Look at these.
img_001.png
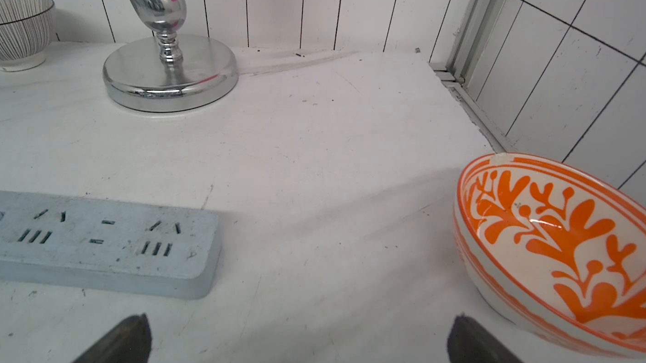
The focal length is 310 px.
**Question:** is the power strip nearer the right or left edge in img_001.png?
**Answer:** left

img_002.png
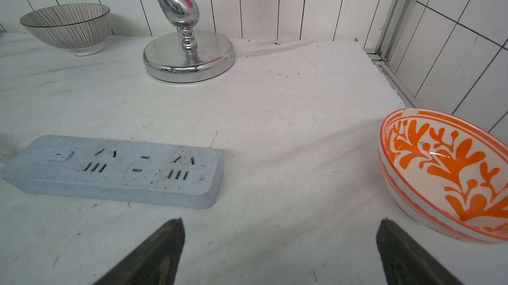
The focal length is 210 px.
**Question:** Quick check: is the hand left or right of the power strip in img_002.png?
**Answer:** right

